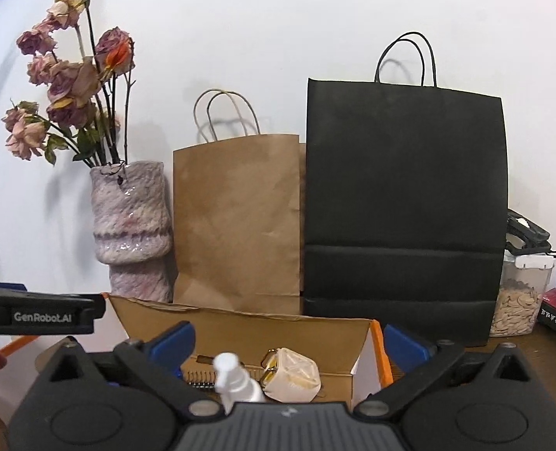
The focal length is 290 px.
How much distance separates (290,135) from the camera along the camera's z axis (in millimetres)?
379

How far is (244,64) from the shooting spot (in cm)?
42.6

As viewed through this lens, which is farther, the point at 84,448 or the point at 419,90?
the point at 419,90

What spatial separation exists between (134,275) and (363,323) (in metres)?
0.33

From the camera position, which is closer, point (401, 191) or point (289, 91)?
point (401, 191)

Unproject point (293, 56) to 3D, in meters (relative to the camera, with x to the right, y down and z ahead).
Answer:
(0.021, -0.275, 0.408)

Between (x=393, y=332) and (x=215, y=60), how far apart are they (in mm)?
491

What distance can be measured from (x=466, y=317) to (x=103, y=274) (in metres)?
0.67

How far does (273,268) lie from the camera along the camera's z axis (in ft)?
1.24

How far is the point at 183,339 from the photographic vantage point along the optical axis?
0.363ft

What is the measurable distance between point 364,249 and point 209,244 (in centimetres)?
21.5

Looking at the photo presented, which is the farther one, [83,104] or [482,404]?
[83,104]

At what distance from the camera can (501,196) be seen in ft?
0.88

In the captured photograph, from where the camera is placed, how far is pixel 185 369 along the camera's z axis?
0.28 metres

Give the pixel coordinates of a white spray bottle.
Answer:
(235, 382)

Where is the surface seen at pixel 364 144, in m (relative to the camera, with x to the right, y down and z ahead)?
(0.096, -0.093, 0.308)

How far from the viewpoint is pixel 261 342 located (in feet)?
0.93

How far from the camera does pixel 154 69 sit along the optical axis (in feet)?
1.51
